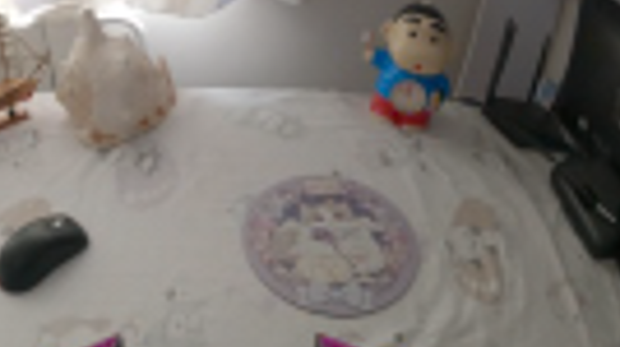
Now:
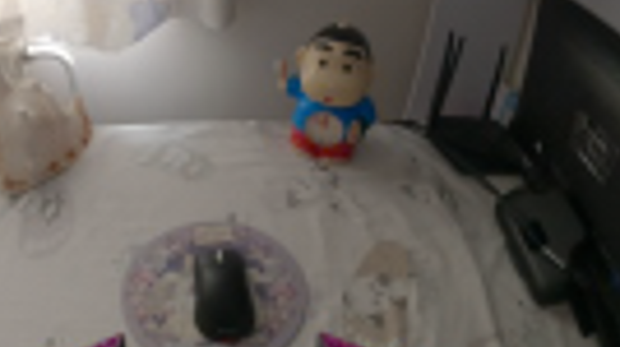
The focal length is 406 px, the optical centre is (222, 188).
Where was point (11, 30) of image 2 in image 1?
out of view
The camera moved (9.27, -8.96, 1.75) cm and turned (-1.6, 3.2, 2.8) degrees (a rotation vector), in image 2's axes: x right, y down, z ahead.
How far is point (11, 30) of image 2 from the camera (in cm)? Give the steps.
In image 1: out of view, so can't triangulate
Depth by eye ~ 80.3 cm
